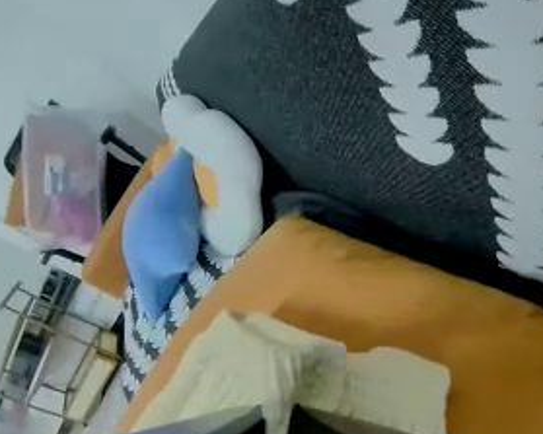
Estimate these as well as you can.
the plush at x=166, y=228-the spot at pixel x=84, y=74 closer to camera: the plush at x=166, y=228
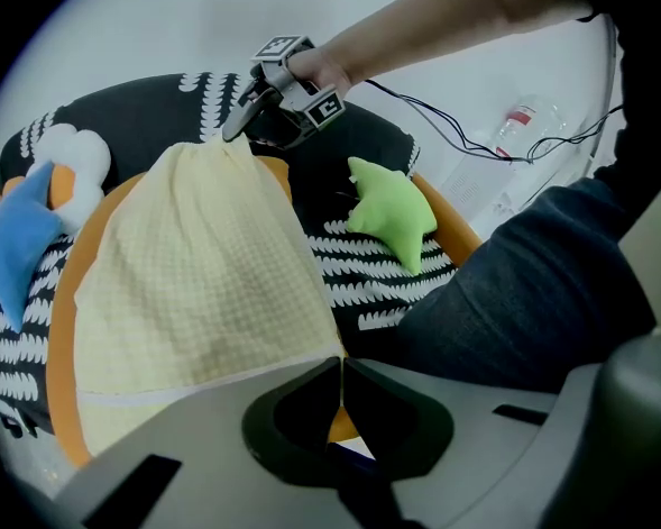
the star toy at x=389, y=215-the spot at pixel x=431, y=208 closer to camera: the star toy at x=389, y=215
